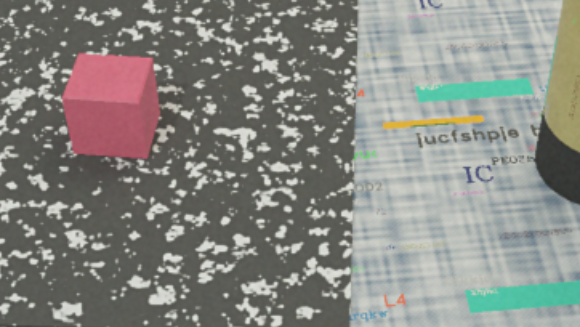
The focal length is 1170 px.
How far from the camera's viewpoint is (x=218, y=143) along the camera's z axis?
717mm

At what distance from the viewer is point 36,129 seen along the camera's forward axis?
729mm

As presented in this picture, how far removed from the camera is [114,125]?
691mm

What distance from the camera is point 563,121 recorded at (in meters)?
0.65

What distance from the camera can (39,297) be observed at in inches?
25.03
